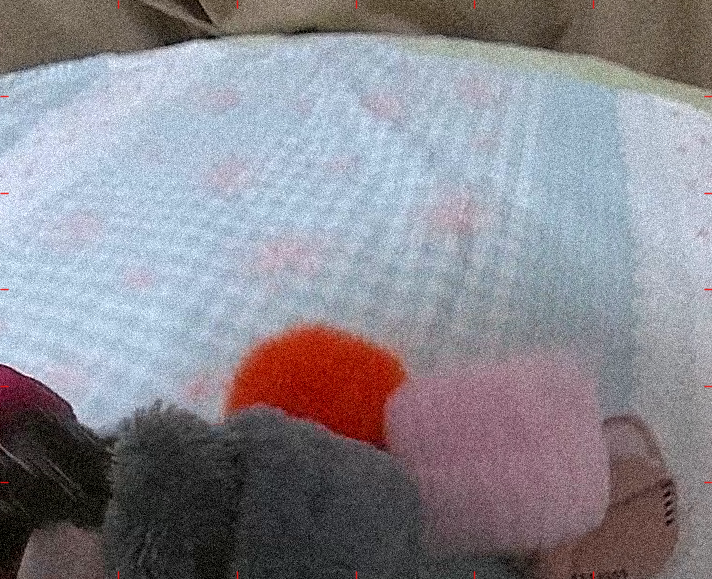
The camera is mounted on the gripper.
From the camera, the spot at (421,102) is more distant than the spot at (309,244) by 13.5 cm.
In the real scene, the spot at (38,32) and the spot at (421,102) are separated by 61.4 cm, point to point.
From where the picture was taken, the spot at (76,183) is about 42.2 cm away.
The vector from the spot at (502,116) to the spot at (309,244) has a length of 21.5 cm.
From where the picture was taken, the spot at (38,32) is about 72.1 cm away.
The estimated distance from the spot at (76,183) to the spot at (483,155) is 30.3 cm.
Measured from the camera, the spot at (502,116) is 44.0 cm away.
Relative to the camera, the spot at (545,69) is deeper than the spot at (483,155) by 13.5 cm.
